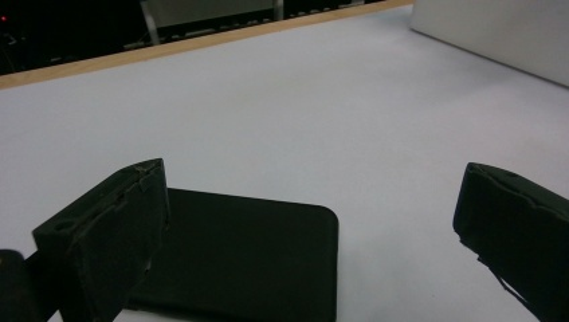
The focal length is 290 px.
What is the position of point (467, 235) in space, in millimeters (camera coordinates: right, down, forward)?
(54, 22, 85)

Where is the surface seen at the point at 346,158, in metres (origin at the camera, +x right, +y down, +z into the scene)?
(0.050, -0.002, 0.236)

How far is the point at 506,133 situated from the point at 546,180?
57 mm

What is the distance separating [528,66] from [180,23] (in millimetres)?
1641

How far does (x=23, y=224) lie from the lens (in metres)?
0.189

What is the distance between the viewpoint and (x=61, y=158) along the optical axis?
23.6 centimetres

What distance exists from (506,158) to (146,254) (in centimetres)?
27.2

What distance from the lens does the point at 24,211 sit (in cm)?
19.7

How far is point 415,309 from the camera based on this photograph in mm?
151

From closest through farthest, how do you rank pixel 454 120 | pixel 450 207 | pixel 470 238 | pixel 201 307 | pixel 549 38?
pixel 470 238
pixel 201 307
pixel 450 207
pixel 454 120
pixel 549 38

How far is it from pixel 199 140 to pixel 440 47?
35.5 cm

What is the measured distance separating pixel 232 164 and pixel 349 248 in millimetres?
110

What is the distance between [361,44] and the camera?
0.409 meters

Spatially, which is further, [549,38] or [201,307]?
[549,38]

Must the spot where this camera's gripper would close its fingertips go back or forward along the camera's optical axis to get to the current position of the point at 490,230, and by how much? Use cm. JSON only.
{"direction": "back", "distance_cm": 3.6}

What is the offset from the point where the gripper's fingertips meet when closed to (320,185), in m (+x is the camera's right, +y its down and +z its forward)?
(0.016, 0.011, 0.101)

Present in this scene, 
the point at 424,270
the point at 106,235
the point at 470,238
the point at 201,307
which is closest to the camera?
the point at 106,235

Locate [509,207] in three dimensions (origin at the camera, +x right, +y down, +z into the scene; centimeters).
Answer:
(5.6, 1.1, 7.2)

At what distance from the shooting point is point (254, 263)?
159 millimetres

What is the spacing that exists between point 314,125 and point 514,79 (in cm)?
25.3

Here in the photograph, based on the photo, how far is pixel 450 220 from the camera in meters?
0.192

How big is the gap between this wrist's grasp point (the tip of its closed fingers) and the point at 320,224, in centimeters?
7.3

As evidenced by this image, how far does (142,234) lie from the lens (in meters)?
0.075

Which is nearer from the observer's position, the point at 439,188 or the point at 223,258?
the point at 223,258

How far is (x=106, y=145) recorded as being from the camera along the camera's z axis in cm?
24.8

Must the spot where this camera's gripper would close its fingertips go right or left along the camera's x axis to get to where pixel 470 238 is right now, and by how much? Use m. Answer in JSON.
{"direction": "right", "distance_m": 0.044}
